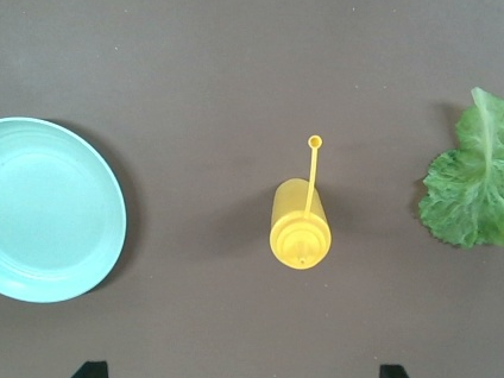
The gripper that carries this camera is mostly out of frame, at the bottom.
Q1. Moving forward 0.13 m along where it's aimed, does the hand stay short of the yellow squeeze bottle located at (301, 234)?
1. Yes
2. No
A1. 1. Yes

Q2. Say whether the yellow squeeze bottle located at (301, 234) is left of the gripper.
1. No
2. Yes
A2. 1. No

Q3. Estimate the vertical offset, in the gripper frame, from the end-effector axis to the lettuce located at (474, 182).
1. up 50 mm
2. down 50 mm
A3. 1. up 50 mm

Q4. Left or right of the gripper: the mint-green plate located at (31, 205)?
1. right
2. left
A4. 2. left

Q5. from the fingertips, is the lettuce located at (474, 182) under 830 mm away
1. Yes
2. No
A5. 1. Yes

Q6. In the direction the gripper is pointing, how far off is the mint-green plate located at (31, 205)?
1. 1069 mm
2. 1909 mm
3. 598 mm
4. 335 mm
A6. 4. 335 mm

